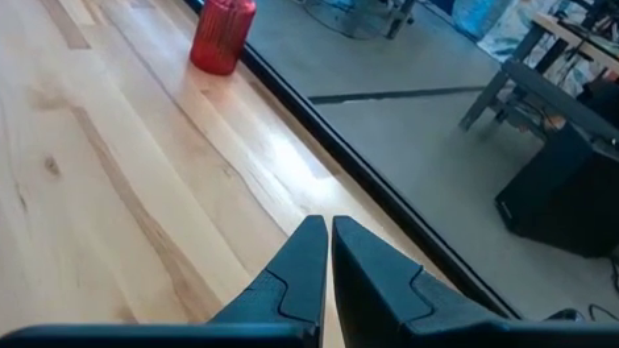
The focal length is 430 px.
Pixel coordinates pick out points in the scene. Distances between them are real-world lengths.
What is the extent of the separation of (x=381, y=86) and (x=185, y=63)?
2.54 metres

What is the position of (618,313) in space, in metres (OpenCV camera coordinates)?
(1.458, 0.655, 2.064)

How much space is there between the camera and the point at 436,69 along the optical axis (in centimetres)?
365.7

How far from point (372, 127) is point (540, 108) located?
1.19 meters

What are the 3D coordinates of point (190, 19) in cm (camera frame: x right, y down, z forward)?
(-16.9, -22.0, 59.8)

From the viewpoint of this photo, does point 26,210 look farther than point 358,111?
No

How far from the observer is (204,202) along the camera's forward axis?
363mm

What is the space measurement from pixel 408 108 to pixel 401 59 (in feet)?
2.64

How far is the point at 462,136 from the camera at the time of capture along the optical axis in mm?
2864

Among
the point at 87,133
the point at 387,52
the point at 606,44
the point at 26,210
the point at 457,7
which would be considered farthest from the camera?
the point at 457,7

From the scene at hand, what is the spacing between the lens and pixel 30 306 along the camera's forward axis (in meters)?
0.25

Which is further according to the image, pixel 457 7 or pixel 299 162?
pixel 457 7

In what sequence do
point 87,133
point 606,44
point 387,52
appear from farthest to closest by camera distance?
point 387,52, point 606,44, point 87,133

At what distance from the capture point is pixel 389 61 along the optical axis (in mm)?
3327

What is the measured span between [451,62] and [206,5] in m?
3.86

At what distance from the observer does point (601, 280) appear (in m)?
2.22

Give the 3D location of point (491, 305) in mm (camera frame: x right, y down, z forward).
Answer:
(170, 122, 405)

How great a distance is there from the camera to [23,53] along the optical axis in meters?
0.40

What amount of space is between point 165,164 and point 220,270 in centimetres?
11.5

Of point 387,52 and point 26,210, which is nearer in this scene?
point 26,210

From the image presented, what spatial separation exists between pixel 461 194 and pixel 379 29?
1925 millimetres

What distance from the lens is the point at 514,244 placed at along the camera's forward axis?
2.15 meters

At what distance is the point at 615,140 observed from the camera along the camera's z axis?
2058mm
